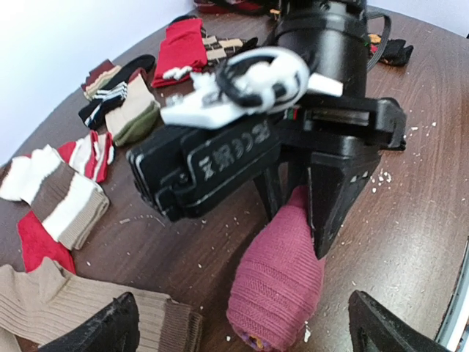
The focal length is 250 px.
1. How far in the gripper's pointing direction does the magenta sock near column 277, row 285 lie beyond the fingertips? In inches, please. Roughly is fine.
~1 inch
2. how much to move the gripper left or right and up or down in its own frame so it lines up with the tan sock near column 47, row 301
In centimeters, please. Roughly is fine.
left by 19 centimeters / down by 9 centimeters
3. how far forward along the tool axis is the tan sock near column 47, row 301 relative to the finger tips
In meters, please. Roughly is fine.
~0.04 meters
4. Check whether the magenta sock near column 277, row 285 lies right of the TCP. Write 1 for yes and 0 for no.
1
